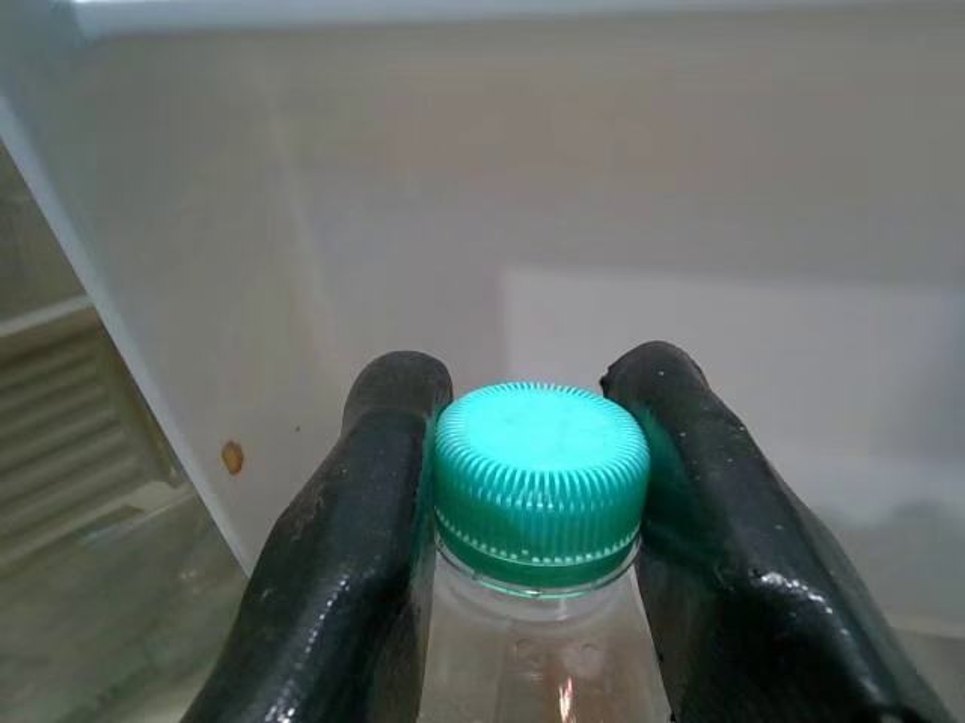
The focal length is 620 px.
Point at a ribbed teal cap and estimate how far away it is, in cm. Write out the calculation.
Pixel: (540, 463)
Endpoints: (436, 472), (642, 498)
Apparent span = √((642 − 436)² + (498 − 472)²) = 208 px
Physical span ≈ 2.6 cm
Depth = focal length × physical span ÷ apparent span = 620 × 2.6 ÷ 208 = 7.8 cm
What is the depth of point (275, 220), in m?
0.211
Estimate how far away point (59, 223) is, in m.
0.149
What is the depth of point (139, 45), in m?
0.142
